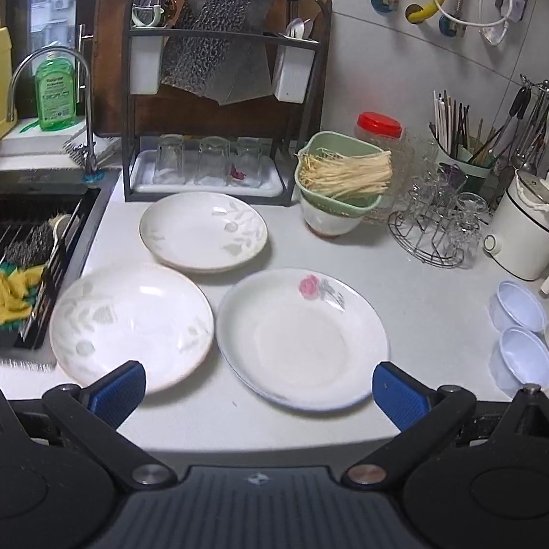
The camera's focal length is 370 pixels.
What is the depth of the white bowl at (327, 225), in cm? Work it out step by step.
Real size ≈ 8.3 cm
Opposite edges: (302, 212), (351, 230)
Size in pixels = sqrt((351 - 302)^2 + (230 - 212)^2) = 52 px
Depth = focal length * real size / size in pixels = 370 * 8.3 / 52 = 59.1 cm
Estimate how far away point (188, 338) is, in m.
0.413
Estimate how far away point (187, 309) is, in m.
0.431
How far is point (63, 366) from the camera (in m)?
0.332
